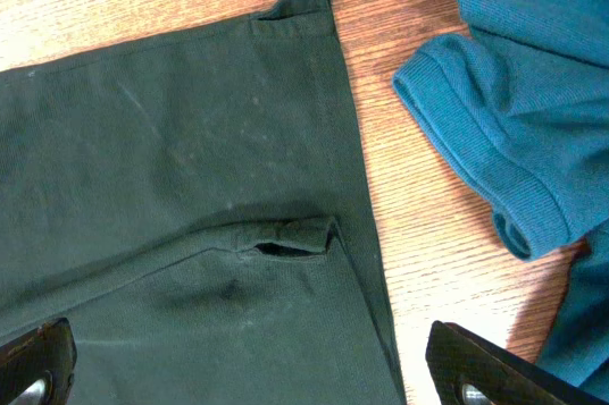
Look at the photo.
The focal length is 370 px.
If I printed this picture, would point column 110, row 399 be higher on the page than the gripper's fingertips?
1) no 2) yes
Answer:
1
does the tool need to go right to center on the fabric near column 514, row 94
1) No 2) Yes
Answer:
2
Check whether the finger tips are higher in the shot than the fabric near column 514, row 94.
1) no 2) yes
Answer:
1
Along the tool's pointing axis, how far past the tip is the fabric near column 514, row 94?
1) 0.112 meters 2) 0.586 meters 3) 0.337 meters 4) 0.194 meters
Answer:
1
